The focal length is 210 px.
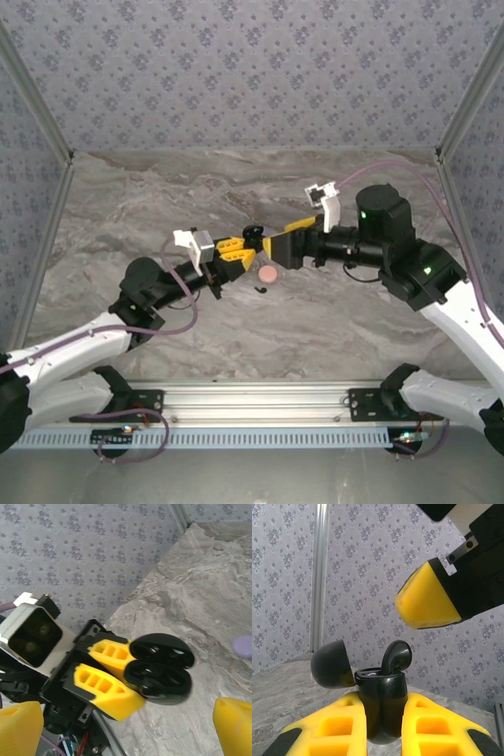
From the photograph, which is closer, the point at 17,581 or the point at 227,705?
the point at 227,705

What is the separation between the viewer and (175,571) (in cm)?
69.7

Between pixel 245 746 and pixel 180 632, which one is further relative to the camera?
pixel 180 632

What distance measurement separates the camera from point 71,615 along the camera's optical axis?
2.470 ft

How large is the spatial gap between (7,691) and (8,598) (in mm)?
405

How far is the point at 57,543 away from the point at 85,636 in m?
0.54

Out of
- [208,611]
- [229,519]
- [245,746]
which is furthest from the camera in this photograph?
[229,519]

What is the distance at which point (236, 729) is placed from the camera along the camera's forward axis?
0.250 feet

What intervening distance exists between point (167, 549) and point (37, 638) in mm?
792

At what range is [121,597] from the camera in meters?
0.83

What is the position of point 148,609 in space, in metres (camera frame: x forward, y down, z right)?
(0.668, -0.065, 0.073)

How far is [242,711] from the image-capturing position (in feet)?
0.25

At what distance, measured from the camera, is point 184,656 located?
0.14 metres

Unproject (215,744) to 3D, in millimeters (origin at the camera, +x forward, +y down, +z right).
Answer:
(370, 204, 160)

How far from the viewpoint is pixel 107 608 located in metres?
0.82

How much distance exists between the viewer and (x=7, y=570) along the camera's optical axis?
23.64 inches

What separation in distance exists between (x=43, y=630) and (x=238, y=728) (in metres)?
0.16

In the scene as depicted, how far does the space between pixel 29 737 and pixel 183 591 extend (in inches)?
23.72

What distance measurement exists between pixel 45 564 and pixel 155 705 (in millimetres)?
520

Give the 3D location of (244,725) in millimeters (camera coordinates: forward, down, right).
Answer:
(71, 33, 41)

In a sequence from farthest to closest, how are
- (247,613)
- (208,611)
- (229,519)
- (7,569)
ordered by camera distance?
(229,519)
(7,569)
(208,611)
(247,613)

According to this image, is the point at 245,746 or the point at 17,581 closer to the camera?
the point at 245,746

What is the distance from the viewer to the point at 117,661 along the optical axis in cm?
16.3
